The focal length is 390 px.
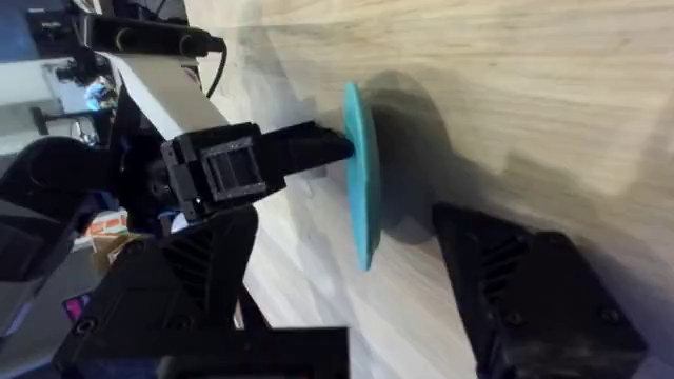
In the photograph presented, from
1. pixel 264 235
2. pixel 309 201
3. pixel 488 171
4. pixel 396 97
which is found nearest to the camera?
pixel 488 171

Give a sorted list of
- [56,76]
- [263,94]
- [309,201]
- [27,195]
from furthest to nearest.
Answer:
[56,76]
[263,94]
[309,201]
[27,195]

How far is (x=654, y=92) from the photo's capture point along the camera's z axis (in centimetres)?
12.2

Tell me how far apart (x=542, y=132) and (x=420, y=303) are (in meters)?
0.153

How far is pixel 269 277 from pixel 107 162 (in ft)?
1.117

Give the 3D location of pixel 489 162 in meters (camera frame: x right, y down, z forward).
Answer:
(0.071, -0.010, 0.184)

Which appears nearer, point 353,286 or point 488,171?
point 488,171

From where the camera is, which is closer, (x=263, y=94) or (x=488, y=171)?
(x=488, y=171)

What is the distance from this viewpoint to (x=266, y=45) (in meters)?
0.377

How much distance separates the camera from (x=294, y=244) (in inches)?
18.23

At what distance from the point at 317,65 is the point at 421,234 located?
154 millimetres

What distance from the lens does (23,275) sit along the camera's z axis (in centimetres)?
28.6

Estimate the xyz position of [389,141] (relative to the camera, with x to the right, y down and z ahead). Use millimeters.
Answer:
(31, -27, 248)

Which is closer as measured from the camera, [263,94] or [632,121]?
[632,121]

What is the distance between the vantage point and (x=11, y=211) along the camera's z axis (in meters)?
0.286

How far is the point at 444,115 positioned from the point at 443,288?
0.109 metres

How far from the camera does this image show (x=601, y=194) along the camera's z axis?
0.144 meters

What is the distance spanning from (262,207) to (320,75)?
0.280m

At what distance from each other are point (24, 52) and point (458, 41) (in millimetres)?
5128

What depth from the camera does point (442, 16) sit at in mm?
185

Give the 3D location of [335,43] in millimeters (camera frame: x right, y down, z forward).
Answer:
(-4, -99, 272)

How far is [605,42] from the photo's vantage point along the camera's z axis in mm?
130

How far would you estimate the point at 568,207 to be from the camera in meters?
0.156
